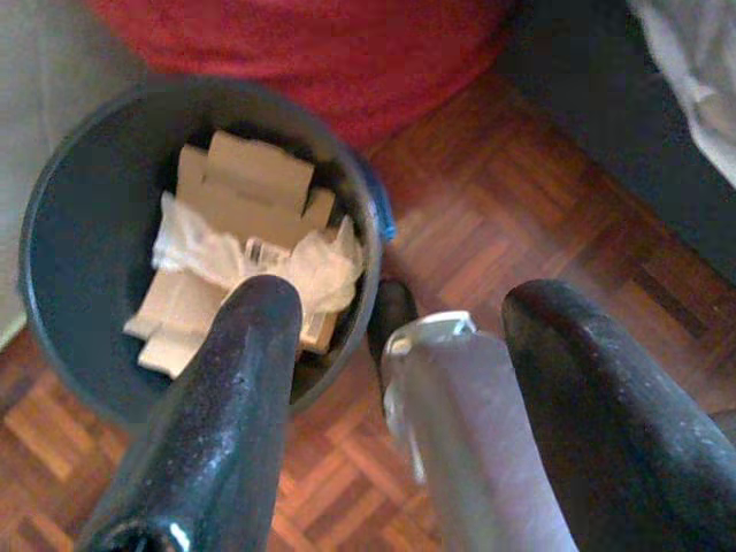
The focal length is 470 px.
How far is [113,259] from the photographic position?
46.7 centimetres

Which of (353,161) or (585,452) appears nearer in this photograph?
(585,452)

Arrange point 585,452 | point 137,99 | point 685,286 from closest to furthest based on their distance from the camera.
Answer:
point 585,452 → point 137,99 → point 685,286

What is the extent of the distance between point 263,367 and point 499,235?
597 mm

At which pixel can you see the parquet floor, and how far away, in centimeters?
(484,220), 63.1 centimeters

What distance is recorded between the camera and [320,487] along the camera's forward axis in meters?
0.639

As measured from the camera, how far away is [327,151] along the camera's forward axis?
0.403 meters

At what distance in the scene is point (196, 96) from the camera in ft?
1.282

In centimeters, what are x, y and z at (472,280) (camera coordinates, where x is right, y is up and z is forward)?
(14.3, -0.6, 63.1)

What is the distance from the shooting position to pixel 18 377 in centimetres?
67.7

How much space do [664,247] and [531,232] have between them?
17.7 centimetres

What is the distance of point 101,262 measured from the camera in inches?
17.85

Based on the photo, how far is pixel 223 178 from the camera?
473 millimetres

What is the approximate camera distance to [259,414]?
65 mm

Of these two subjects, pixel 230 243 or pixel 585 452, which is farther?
pixel 230 243

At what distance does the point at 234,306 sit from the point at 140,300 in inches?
18.58

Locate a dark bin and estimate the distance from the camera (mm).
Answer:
(82, 229), 422 mm

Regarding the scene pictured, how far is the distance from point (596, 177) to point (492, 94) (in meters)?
0.180

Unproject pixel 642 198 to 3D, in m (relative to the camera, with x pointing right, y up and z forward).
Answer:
(0.341, 0.096, 0.568)
